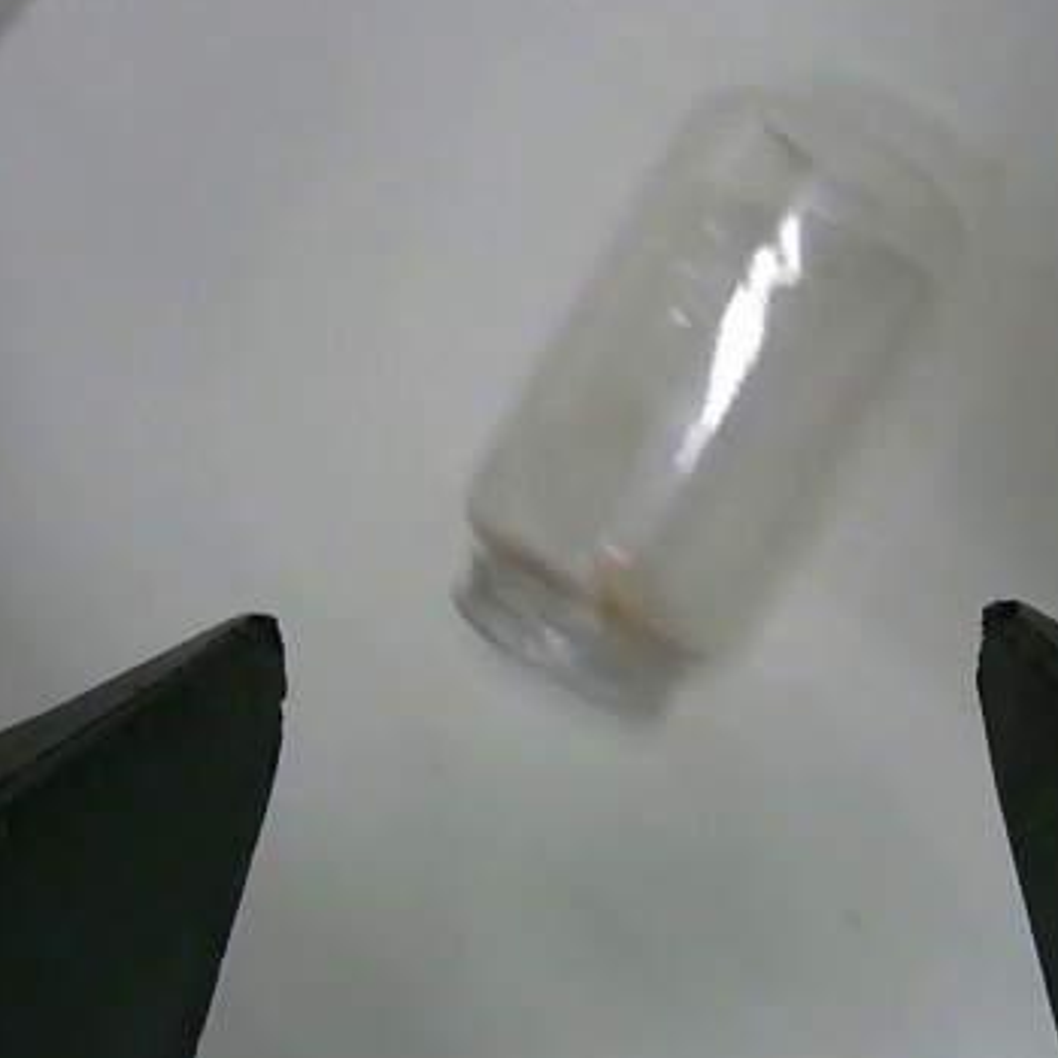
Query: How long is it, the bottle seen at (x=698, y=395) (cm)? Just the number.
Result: 17.2
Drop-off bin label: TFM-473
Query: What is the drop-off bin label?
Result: The drop-off bin label is TFM-473.
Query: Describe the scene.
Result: A clear, empty-looking jar or bottle lies on its side on a plain whitish-grey surface, with a bright reflection along its body and a small orange-brown spot near its neck. Two dark gripper fingers reach in from the lower left and lower right. The view is slightly blurry.
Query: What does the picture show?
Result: A transparent jar or bottle lying on a pale surface, with two dark gripper fingers at the edges of the view.
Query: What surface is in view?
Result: It is a plain whitish-grey surface.
